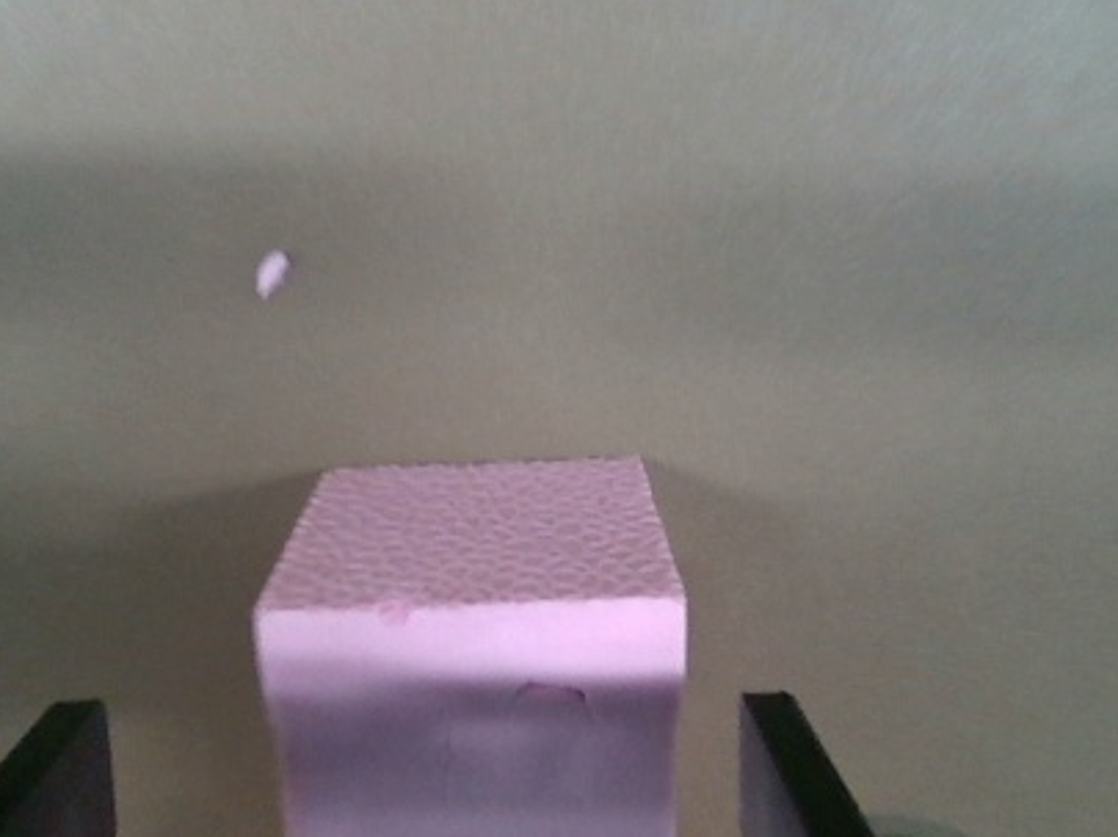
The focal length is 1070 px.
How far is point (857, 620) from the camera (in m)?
0.20
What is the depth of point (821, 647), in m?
0.21
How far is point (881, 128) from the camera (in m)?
0.18
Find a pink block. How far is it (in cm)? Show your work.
Position in the image: (467, 622)
Endpoints: (278, 731), (675, 717)
Span in the image = √((675 − 278)² + (731 − 717)²) = 397 px
True span ≈ 5.3 cm
Distance = focal length × true span ÷ span in the image = 1070 × 5.3 ÷ 397 = 14.3 cm
